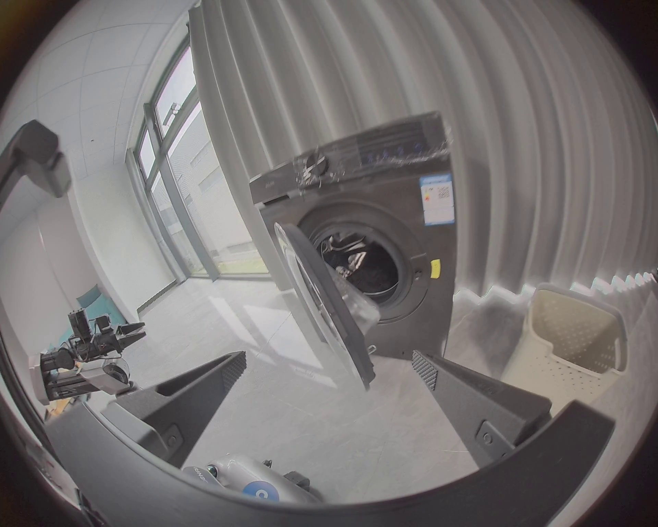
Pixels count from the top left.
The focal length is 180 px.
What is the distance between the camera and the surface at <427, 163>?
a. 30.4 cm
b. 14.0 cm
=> a
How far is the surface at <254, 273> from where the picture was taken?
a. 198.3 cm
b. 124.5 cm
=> a
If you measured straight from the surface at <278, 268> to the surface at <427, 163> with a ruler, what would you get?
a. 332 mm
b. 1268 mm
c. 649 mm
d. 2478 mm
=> b
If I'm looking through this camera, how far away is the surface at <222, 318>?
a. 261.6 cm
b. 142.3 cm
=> b
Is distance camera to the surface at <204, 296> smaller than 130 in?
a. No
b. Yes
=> b
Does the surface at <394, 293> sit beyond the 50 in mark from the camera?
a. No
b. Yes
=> a
